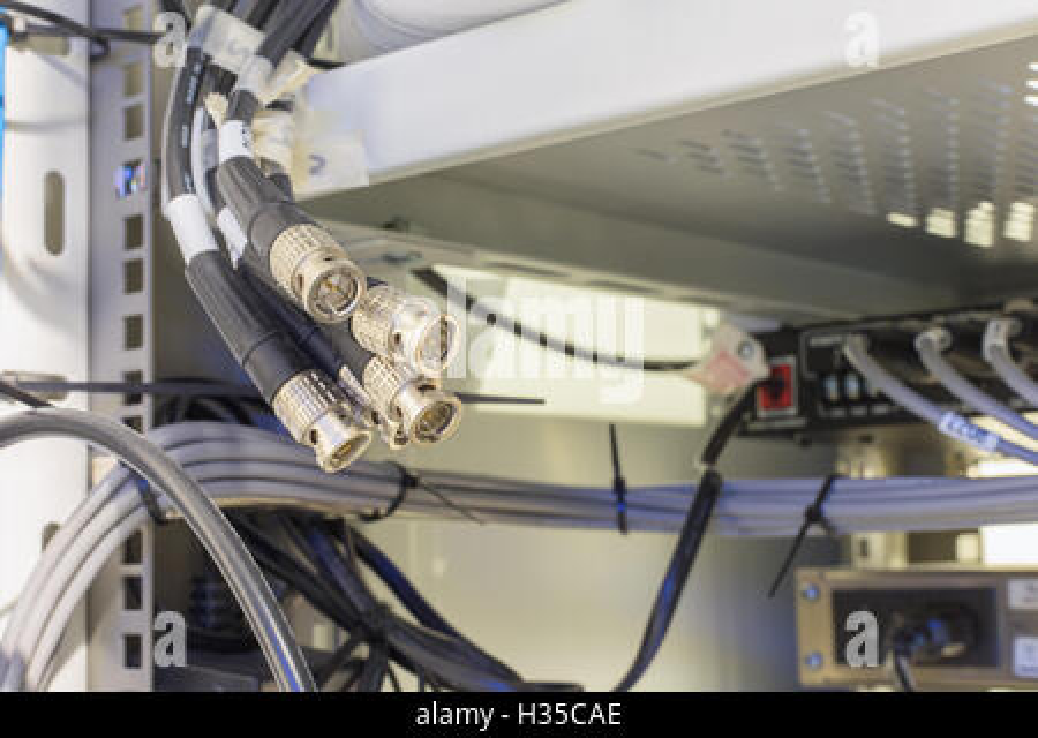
<question>Does point [589, 413] appear deeper in the image than point [365, 626]?</question>
<answer>yep</answer>
<question>which one closer to camera, the electrical cord located at [686, 543] or point [204, 153]? Use a full sentence.</question>
<answer>Depth-wise, of the electrical cord located at [686, 543] and point [204, 153], the nearer is point [204, 153].</answer>
<question>How far is the black cable tie located at [808, 522] from where the picture was taken? No need to be exact. Use a full sentence.</question>
<answer>The black cable tie located at [808, 522] is at a depth of 1.3 m.</answer>
<question>What's the depth of point [930, 139] in this frame? No need to be exact. Use a full sentence.</question>
<answer>The range from the camera to point [930, 139] is 1.2 m.</answer>
<question>What's the distance between point [589, 413] and the black cable tie located at [808, 522]? No need to be exact. Use a full sentence.</question>
<answer>The real-world distance between point [589, 413] and the black cable tie located at [808, 522] is approximately 0.2 m.</answer>
